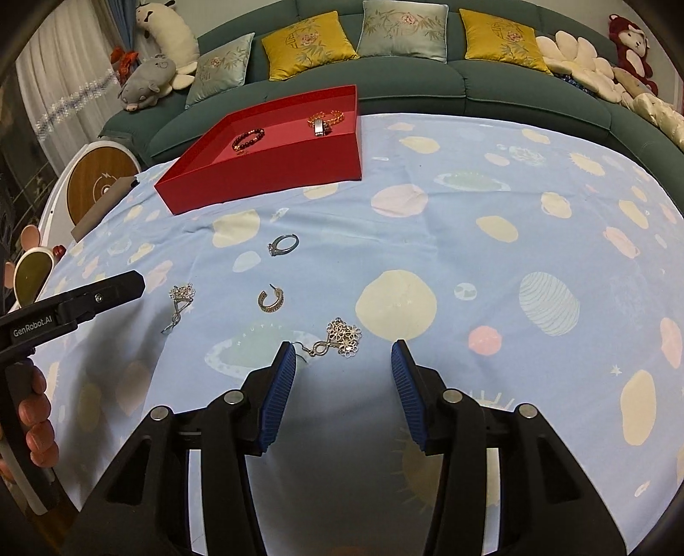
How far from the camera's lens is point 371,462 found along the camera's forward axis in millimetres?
100

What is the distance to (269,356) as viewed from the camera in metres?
0.14

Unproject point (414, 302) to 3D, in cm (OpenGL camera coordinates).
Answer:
(4.2, -1.4, -14.9)

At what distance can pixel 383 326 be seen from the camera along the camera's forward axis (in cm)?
14.4

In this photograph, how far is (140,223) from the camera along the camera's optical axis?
11.75 inches

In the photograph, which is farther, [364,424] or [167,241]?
[167,241]

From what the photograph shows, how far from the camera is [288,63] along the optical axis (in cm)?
88.1

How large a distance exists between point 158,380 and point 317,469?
0.417ft

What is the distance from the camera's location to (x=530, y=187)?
0.20m

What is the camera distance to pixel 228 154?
0.36 metres

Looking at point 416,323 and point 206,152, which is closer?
point 416,323

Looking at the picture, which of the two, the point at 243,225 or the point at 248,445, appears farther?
the point at 243,225

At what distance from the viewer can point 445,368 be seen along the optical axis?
0.12 m

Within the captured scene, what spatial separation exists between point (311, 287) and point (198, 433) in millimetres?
118

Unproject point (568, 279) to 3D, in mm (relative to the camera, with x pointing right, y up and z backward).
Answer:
(158, -2, -133)

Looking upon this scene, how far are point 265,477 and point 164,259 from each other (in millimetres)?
225

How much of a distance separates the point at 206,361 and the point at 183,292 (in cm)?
7.4
